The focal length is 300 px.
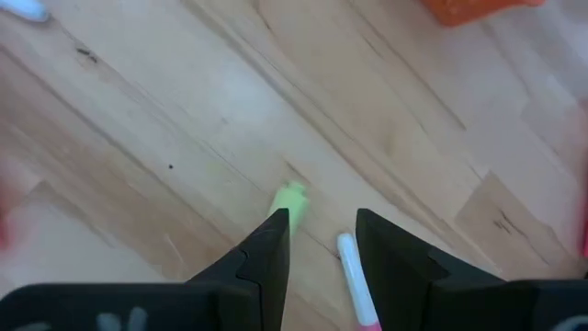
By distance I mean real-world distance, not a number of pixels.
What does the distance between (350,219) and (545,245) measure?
147 mm

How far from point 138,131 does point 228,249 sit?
0.257 feet

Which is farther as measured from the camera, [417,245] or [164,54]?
[164,54]

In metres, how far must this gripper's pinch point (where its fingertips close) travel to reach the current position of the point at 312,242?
0.067

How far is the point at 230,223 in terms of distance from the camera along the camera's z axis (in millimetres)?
162

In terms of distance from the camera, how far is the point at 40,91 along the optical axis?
0.477ft

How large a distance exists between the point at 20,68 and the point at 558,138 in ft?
1.082

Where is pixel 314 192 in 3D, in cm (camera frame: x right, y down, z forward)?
(1.1, 1.5, 17.3)

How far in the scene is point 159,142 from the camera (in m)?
0.156

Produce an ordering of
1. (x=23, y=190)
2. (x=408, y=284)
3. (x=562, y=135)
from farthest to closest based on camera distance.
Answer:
(x=562, y=135) > (x=23, y=190) > (x=408, y=284)

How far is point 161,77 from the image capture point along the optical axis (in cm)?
15.7

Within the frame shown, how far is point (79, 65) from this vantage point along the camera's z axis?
14.9 centimetres

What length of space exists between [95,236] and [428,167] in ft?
0.633

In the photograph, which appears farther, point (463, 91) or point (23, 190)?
point (463, 91)

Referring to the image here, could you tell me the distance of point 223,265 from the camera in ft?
0.213

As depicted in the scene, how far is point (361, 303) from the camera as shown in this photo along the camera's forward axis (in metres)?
0.168

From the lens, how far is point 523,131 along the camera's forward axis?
204mm

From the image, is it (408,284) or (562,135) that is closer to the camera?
(408,284)

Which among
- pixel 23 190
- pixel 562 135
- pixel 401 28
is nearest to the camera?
pixel 23 190

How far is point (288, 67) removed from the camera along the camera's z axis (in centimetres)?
17.1

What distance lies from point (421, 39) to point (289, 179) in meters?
0.124

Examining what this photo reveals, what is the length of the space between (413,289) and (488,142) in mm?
174

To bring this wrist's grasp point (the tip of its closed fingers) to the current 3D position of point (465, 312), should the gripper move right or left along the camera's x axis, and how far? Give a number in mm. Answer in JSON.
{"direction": "right", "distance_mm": 17}

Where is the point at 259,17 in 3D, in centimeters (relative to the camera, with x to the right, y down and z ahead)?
(-2.0, -8.5, 16.9)

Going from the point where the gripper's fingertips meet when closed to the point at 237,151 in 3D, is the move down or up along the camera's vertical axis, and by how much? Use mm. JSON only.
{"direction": "up", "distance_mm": 27}

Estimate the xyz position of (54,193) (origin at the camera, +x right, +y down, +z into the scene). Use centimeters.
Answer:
(-11.9, 1.3, 14.5)

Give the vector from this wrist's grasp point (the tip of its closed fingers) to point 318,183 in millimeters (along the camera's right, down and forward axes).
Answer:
(3, -9, 64)
